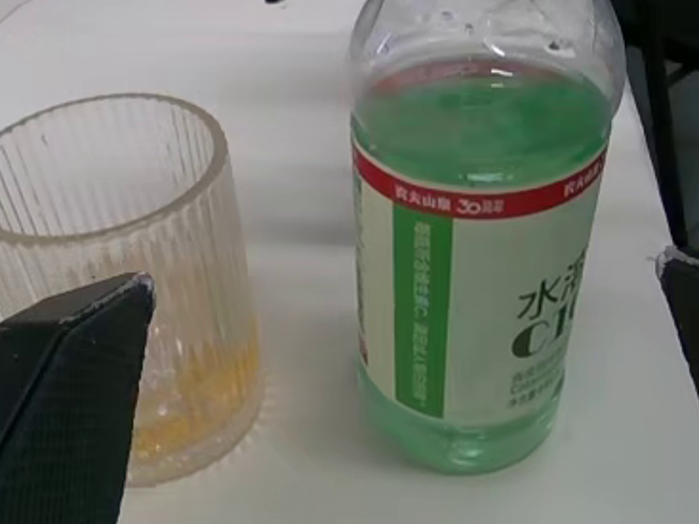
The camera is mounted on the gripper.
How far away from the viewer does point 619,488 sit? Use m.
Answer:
Roughly 0.212 m.
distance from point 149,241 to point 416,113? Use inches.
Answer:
Roughly 2.7 in.
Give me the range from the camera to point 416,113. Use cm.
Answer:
Roughly 15.6 cm.
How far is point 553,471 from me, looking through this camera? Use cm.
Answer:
Roughly 21.7 cm.
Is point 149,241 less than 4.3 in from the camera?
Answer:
No.
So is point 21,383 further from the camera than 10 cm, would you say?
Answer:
No.
